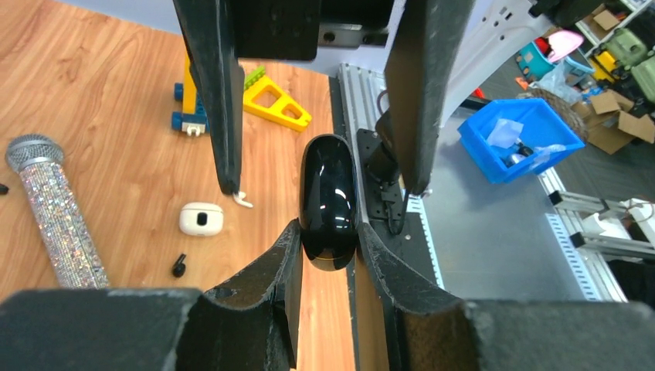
- What's the camera-distance offset of the spot at pixel (585, 270) beyond the spot at pixel (423, 69) (centimeters)? Use a full sentence.
- The depth offset of the spot at pixel (585, 270) relative to the spot at pixel (423, 69) is 57.0 centimeters.
- What's the camera-distance offset of the spot at pixel (603, 64) beyond the spot at pixel (296, 167) (centimeters)? Use a full sentence.
- The depth offset of the spot at pixel (603, 64) relative to the spot at pixel (296, 167) is 288.6 centimeters.
- What's the camera-distance offset of the spot at pixel (578, 171) beyond the spot at pixel (433, 25) (centimeters)? Use a full sentence.
- The depth offset of the spot at pixel (578, 171) relative to the spot at pixel (433, 25) is 258.5 centimeters.
- depth of the spot at pixel (639, 131)
(Unit: centimeters) Use a full sentence.
- The z-distance from the camera to the spot at pixel (639, 131) is 288.9 centimeters.
- how far apart the spot at pixel (433, 25) and the spot at pixel (603, 64)
(Unit: centimeters) Use a full sentence.
- The estimated distance from the spot at pixel (603, 64) to the spot at pixel (433, 25) is 451.3 centimeters.
